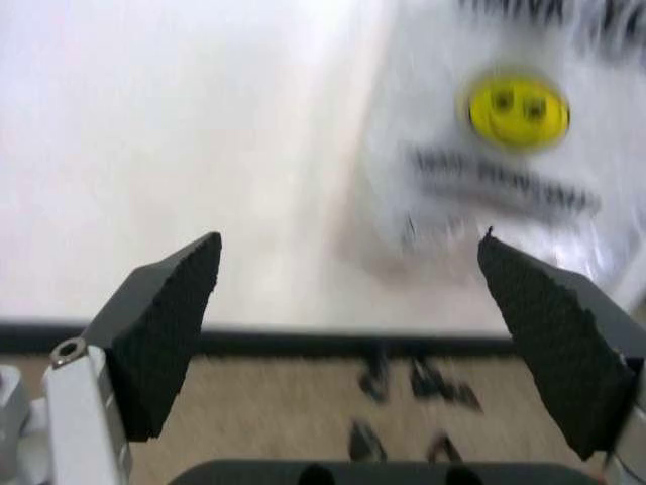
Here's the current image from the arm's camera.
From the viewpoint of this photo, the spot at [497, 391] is 611 millimeters away.
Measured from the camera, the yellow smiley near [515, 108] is 360 millimeters away.
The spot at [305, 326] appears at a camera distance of 541 millimeters.
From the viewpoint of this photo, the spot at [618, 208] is 360 millimeters away.
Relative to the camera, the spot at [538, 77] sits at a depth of 346 millimeters.
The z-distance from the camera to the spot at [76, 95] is 316 millimeters.
